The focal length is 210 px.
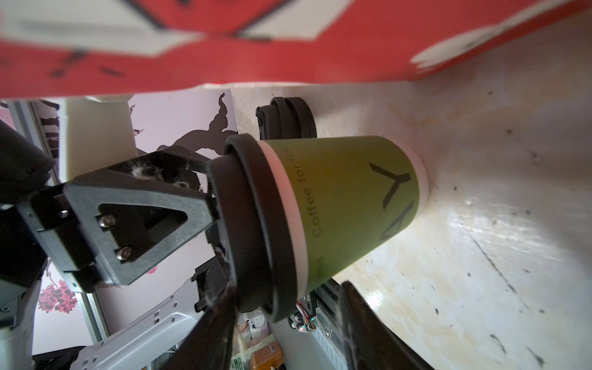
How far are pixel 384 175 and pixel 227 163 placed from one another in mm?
78

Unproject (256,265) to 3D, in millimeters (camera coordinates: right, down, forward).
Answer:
(-12, 31, 78)

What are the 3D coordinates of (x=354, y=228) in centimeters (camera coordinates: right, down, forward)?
(3.0, 2.2, 9.4)

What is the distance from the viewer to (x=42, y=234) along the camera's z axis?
0.377 feet

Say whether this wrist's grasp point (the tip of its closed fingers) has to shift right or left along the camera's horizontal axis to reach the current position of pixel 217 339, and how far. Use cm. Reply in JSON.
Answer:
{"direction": "left", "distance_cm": 2.4}

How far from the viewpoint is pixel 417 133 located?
0.128 metres

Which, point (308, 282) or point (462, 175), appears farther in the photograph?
point (462, 175)

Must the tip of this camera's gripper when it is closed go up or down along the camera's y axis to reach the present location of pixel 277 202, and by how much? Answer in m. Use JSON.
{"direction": "up", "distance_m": 0.041}

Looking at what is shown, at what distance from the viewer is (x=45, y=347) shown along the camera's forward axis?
512mm

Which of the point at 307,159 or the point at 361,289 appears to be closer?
the point at 307,159

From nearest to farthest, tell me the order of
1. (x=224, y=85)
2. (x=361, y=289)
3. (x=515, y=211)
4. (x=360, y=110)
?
(x=224, y=85) < (x=515, y=211) < (x=360, y=110) < (x=361, y=289)

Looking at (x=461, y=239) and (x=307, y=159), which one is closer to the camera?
(x=307, y=159)

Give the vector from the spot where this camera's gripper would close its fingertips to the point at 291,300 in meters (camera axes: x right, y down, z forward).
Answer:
(0.003, -0.004, -0.011)

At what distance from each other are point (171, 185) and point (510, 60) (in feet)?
0.553

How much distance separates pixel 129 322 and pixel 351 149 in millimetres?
781

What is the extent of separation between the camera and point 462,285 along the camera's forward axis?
0.121 m

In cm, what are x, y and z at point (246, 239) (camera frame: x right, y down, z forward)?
(-1.5, 2.2, 7.7)

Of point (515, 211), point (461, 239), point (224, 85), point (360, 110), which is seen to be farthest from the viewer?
point (360, 110)

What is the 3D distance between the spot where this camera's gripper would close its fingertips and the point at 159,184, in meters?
0.087

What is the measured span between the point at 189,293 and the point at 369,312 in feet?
1.074

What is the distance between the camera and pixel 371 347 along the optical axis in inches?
2.50

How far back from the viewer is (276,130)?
0.748 feet

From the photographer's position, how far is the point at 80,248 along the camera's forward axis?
124 mm

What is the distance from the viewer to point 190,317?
0.296 metres

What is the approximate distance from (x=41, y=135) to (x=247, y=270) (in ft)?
2.185

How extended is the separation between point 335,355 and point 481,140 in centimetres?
30.4

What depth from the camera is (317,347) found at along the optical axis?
0.340 m
